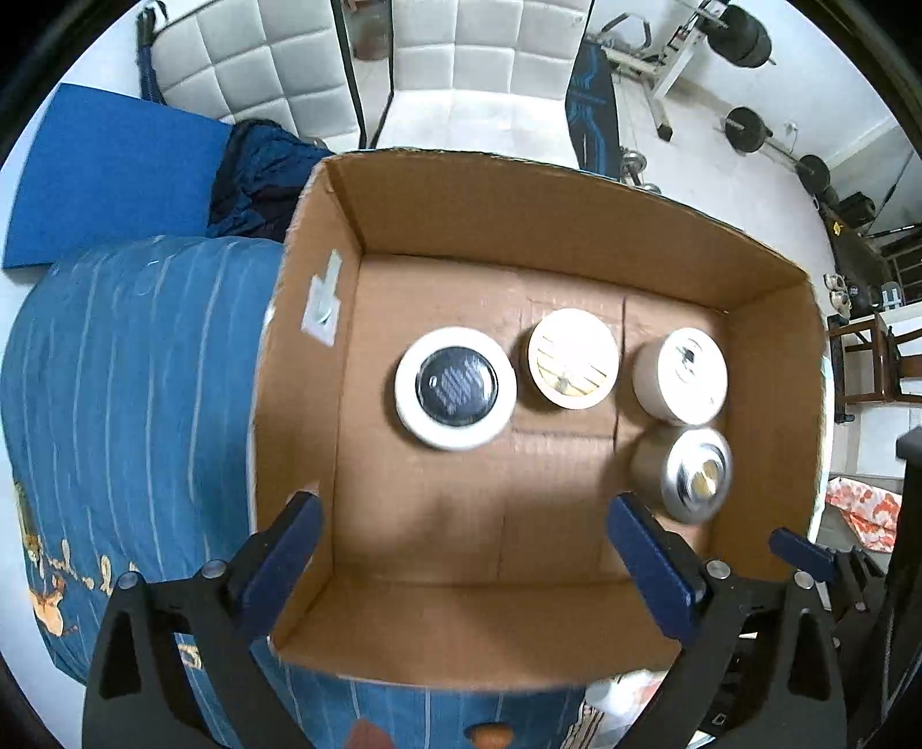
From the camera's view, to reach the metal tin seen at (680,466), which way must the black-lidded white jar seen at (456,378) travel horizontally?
right
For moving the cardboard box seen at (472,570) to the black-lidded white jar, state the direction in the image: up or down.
up
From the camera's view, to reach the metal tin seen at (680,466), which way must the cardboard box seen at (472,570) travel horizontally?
right
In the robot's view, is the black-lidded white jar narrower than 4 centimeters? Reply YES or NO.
NO
